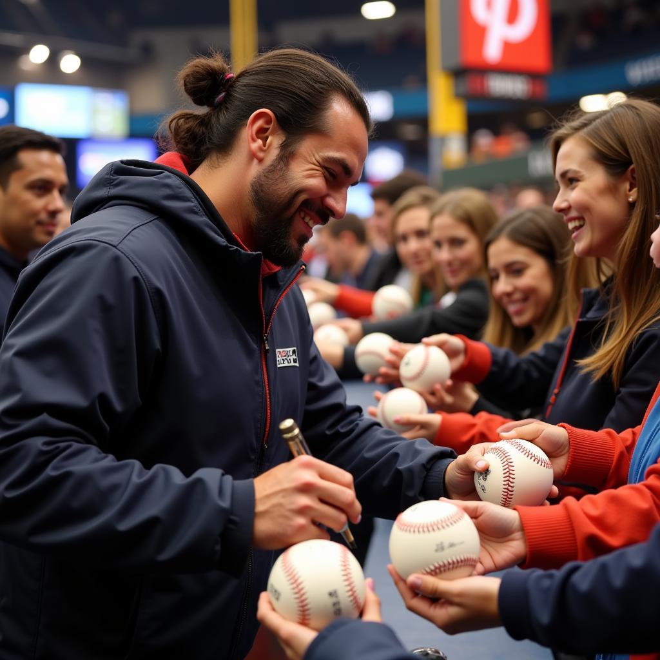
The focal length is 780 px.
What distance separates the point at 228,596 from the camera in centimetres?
161

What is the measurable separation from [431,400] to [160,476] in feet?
6.18

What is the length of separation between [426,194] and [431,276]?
21.8 inches

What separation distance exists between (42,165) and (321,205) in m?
2.18

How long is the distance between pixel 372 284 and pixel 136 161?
4591 mm

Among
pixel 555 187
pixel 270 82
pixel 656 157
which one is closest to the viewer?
pixel 270 82

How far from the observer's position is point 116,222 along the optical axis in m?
1.57

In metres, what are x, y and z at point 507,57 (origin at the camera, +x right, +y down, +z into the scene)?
(1.95, -3.00, 8.56)

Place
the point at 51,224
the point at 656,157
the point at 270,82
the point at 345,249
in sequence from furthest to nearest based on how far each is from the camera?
1. the point at 345,249
2. the point at 51,224
3. the point at 656,157
4. the point at 270,82

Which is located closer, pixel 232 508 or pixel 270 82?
pixel 232 508

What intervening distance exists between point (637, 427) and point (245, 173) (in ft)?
3.95

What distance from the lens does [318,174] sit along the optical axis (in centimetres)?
184

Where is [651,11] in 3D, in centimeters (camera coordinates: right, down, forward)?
(811, -804, 1964)

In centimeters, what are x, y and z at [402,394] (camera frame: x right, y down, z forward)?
(26, 24, 283)

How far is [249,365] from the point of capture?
1674mm

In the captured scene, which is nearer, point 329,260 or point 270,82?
point 270,82

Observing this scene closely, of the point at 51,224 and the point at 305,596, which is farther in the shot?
the point at 51,224

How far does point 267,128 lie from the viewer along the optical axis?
182cm

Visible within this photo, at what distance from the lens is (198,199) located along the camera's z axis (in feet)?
5.53

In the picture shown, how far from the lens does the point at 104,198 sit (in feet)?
5.48

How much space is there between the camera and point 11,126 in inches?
145

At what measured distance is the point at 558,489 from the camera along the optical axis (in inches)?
84.9

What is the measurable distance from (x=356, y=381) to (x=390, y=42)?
78.0ft
